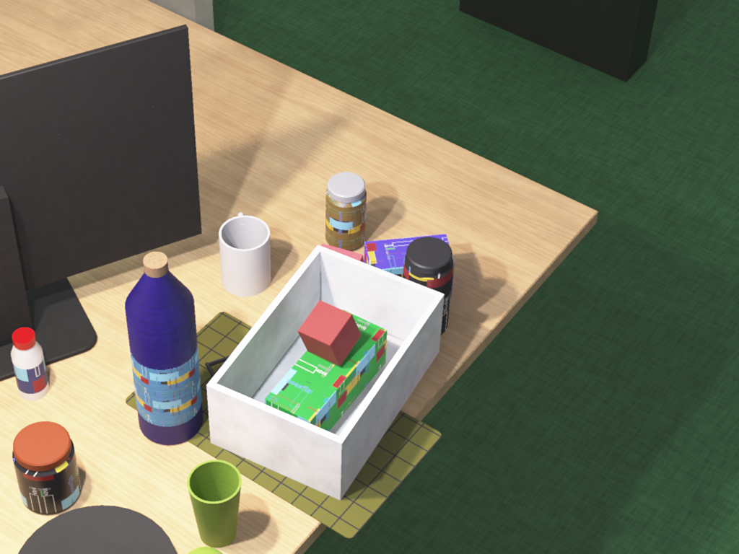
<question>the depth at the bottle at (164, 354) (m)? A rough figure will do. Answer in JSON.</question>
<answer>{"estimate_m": 2.0}</answer>
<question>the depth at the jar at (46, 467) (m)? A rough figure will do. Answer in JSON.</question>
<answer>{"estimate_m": 2.0}</answer>
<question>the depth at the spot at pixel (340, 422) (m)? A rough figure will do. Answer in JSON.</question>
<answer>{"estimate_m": 2.2}</answer>
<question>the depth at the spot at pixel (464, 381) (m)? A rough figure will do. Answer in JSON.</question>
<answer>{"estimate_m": 3.2}</answer>
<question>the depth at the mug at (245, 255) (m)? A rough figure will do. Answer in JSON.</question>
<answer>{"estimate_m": 2.3}</answer>
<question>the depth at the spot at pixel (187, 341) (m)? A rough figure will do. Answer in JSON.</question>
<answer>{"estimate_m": 2.0}</answer>
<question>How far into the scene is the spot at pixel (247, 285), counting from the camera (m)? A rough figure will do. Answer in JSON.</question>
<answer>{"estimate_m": 2.3}</answer>
